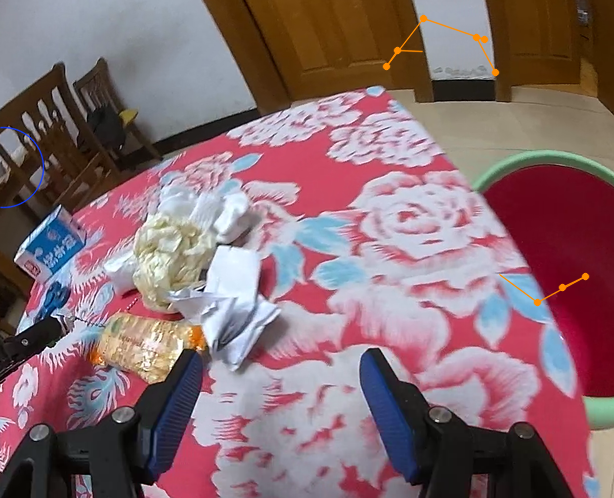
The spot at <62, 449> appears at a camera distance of 0.050 m.
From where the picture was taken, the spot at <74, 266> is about 0.328 m away.
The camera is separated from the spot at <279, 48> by 1.607 m.
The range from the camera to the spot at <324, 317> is 0.170 m.
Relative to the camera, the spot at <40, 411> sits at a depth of 0.183 m.
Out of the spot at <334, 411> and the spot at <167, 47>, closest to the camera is the spot at <334, 411>.
